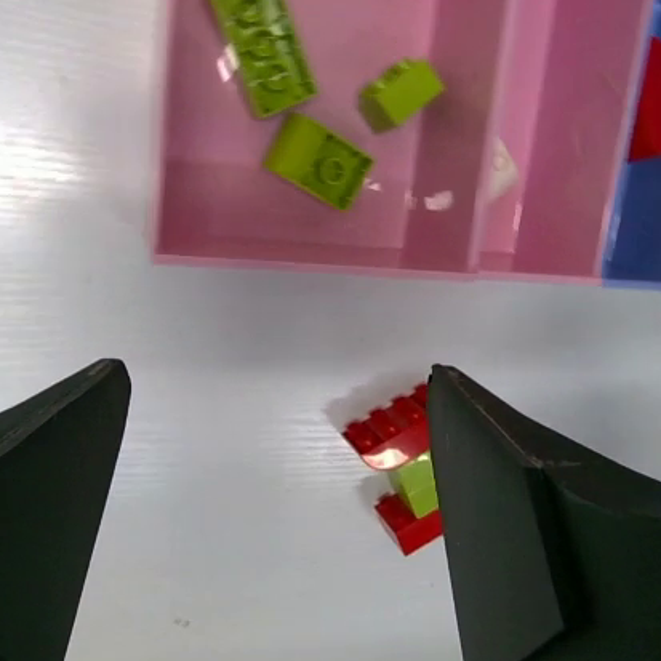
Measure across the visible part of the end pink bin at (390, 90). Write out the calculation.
Physical span ≈ 22.7 cm
Opposite edges: (166, 79), (633, 102)
Span in the image = sqrt((633 - 166)^2 + (102 - 79)^2) = 468 px
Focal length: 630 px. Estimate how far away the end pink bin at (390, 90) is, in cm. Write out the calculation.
Distance from the camera = focal length * physical span / span in the image = 630 * 22.7 / 468 = 30.6 cm
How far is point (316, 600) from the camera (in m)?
0.40
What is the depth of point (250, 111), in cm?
32.0
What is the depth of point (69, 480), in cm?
11.4
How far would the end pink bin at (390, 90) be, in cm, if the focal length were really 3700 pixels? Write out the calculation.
Distance from the camera = focal length * physical span / span in the image = 3700 * 22.7 / 468 = 179.5 cm
